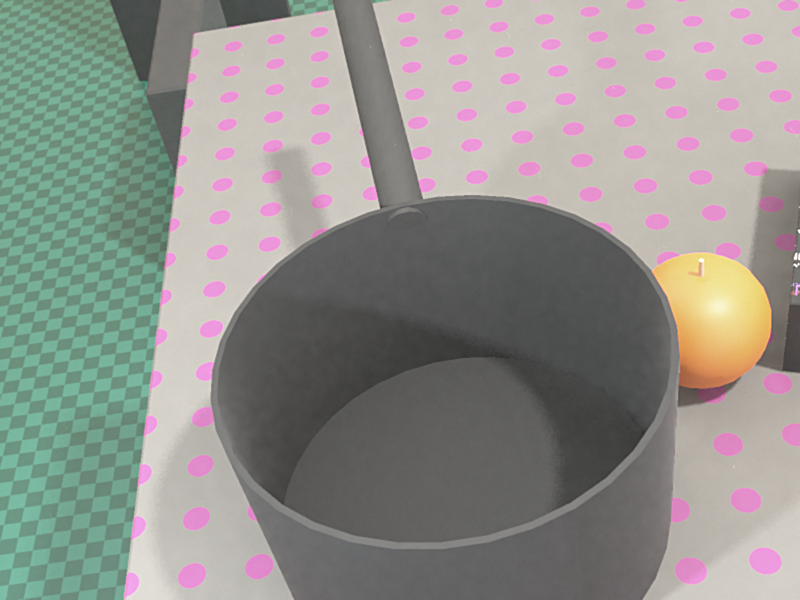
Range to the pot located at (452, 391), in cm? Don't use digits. sixty-four centimetres
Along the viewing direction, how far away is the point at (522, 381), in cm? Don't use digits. sixty-four centimetres
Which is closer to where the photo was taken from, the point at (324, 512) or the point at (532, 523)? the point at (532, 523)
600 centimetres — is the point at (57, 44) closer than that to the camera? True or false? true
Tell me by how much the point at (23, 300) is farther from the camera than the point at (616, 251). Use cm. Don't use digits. one hundred forty-five centimetres
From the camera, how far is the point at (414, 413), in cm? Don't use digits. sixty-three centimetres
